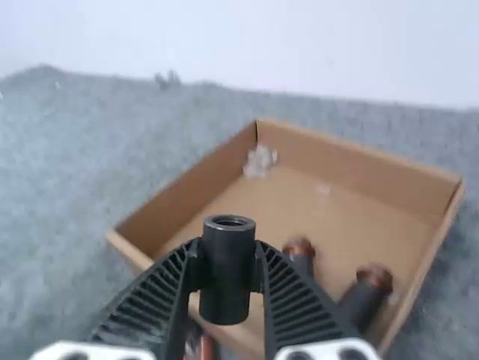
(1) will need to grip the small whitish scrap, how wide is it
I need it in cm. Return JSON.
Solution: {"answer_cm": 2}
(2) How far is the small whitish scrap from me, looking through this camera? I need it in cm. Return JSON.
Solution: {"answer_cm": 28}
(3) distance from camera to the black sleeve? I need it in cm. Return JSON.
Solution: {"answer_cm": 11}
